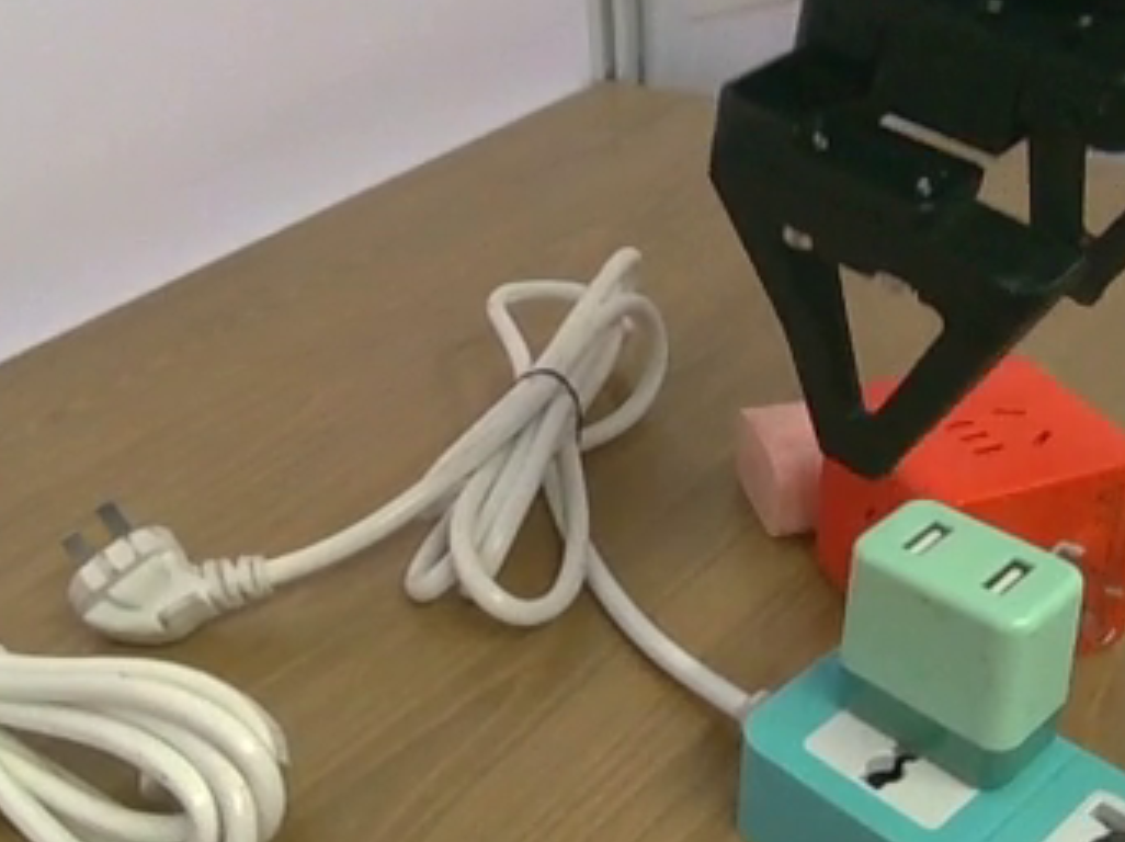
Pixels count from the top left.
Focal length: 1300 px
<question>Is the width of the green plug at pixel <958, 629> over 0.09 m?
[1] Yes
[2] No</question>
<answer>[2]</answer>
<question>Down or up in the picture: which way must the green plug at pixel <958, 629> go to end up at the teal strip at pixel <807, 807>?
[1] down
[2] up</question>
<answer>[1]</answer>
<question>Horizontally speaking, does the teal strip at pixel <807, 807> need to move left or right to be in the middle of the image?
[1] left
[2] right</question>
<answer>[1]</answer>
